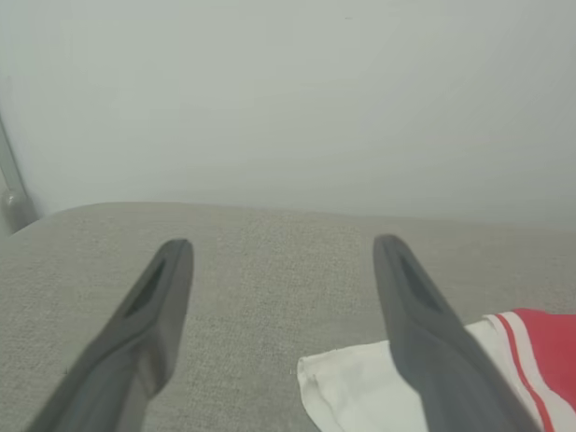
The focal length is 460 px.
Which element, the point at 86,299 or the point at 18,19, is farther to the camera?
the point at 18,19

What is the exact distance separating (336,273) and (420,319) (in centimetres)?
27.2

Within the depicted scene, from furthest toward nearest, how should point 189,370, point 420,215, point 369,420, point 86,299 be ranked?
point 420,215 > point 86,299 > point 189,370 > point 369,420

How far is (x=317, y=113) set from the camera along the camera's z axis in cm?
61.1

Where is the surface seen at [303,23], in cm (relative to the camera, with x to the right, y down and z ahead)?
(1.9, -23.7, 56.2)

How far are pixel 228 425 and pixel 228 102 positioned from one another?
1.592 ft

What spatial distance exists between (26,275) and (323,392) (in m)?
0.267

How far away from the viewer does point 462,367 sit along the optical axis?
0.067 meters

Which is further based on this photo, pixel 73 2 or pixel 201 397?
pixel 73 2

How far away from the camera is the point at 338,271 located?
1.148ft

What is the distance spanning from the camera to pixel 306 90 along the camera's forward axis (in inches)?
23.62

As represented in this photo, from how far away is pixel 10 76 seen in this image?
69.8 cm

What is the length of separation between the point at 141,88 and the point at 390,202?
389 millimetres

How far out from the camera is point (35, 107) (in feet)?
2.347

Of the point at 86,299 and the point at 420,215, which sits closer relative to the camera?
the point at 86,299

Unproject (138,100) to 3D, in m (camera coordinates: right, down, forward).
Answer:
(-0.216, -0.168, 0.667)

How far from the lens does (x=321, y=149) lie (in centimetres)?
63.3

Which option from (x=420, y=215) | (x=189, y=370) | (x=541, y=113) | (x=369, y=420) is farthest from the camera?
(x=420, y=215)

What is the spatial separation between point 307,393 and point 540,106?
47.5cm

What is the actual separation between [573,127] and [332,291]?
0.414 meters

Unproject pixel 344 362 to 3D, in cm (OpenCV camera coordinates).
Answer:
(3.1, 8.2, 25.5)

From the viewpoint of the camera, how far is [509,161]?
578 millimetres

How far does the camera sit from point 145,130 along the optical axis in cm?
68.8
